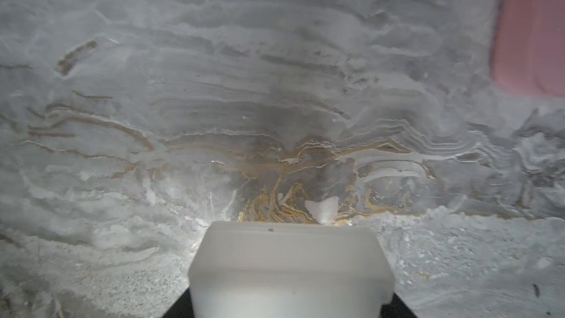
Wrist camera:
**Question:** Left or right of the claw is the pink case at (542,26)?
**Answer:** right

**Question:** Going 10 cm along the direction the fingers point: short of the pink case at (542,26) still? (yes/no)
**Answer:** no

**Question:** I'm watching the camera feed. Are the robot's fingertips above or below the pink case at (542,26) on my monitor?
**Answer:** below

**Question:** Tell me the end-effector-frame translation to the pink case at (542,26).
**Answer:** 13.1 cm right; 10.0 cm up; 6.8 cm forward

